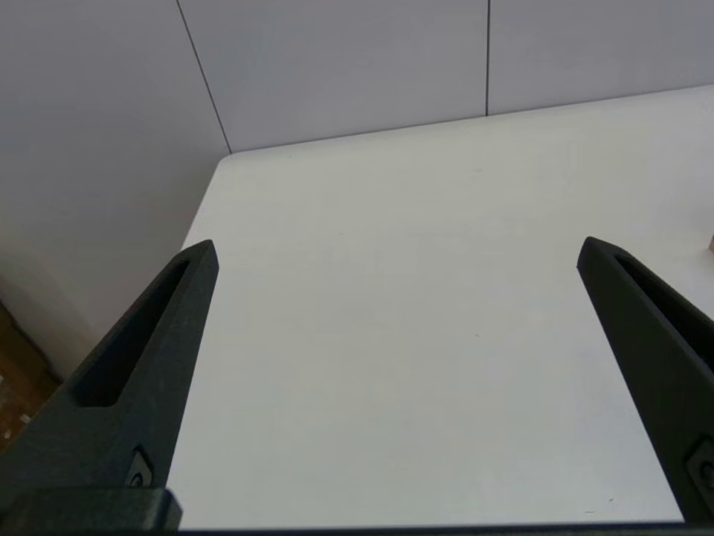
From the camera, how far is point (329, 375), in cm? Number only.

39.7

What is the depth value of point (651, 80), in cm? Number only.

68.8

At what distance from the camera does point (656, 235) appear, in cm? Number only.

46.6

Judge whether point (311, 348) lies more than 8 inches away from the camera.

yes

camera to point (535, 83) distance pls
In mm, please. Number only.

691

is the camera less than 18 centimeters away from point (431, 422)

no

